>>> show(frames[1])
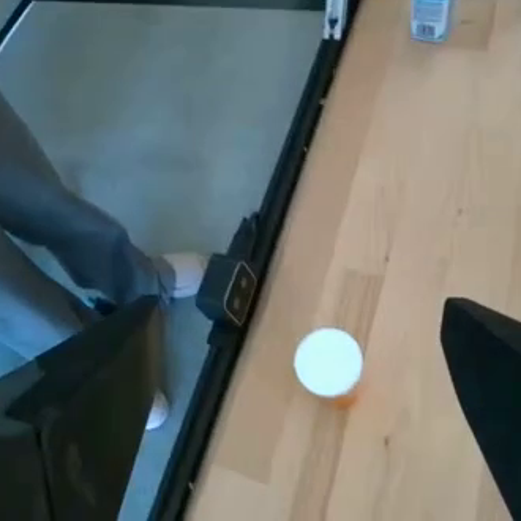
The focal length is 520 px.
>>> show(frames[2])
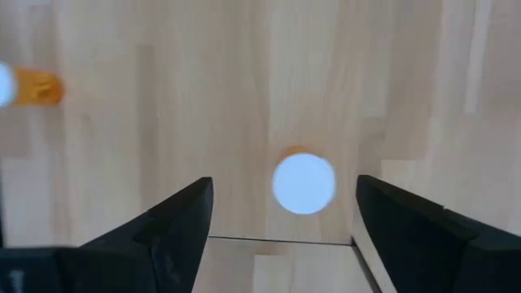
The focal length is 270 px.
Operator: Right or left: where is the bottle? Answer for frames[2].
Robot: left
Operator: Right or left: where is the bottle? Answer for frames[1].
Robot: right
